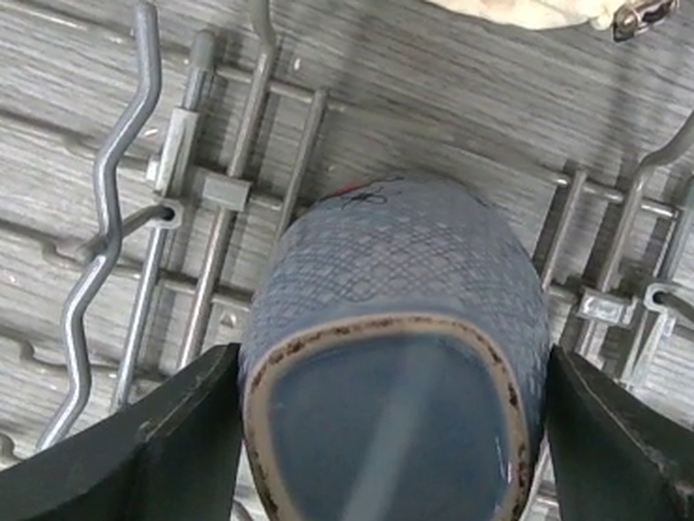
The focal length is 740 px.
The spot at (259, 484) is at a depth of 116mm.
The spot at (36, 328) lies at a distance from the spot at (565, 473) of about 151mm.
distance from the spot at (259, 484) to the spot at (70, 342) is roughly 102mm
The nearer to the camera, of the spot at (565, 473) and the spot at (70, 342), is the spot at (565, 473).
